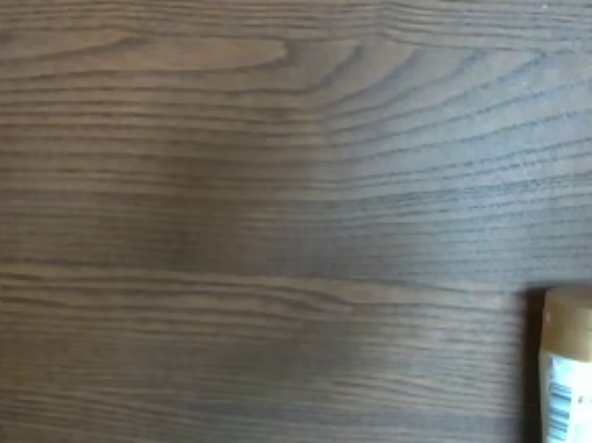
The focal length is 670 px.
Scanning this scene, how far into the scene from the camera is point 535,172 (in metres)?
0.35

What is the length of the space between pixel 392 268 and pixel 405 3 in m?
0.14

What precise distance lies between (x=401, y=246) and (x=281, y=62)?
0.383 feet

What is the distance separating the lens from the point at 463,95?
352 mm

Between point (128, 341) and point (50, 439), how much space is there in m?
0.07

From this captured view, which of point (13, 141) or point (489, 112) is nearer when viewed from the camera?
point (489, 112)

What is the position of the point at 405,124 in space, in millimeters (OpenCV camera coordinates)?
(58, -51, 355)

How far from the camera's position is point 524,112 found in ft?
1.14

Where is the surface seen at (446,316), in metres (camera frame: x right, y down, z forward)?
(0.082, 0.051, 0.356)

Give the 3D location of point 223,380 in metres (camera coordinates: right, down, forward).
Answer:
(-0.039, 0.088, 0.370)

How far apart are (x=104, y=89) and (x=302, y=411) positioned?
0.21m

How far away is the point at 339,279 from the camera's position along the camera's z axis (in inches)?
14.24

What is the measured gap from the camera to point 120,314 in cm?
37.5

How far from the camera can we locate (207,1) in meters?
0.36

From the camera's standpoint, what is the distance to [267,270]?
36.5cm

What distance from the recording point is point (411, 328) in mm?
359

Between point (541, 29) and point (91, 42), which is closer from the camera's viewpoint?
point (541, 29)

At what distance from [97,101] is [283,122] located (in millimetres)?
102

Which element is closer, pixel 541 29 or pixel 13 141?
pixel 541 29

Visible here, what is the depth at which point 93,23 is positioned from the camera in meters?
0.37

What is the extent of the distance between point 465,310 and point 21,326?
0.807 ft
